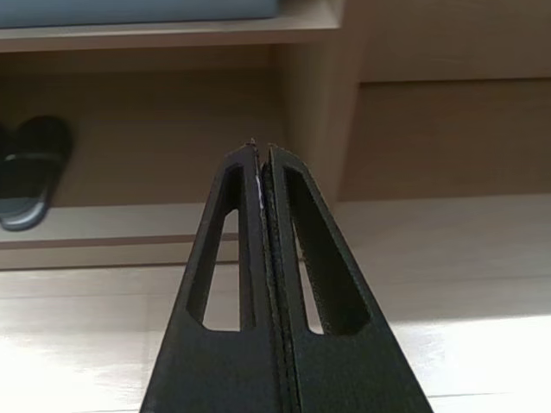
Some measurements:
<question>Please work out how wide the slipper at pixel (31,170) is. [mm] Just the number.</question>
<answer>103</answer>
<question>The slipper at pixel (31,170) is how far from the camera? [mm] Just the number.</question>
<answer>973</answer>
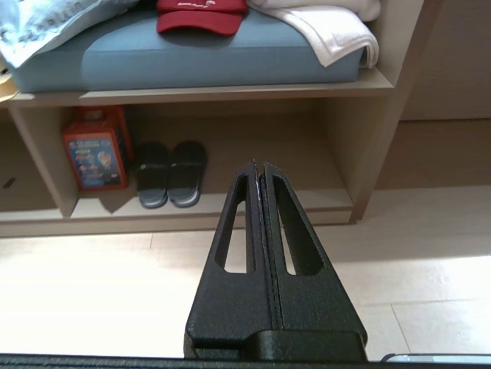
<question>The red box is how far from the camera? [mm] Just the number.</question>
<answer>862</answer>
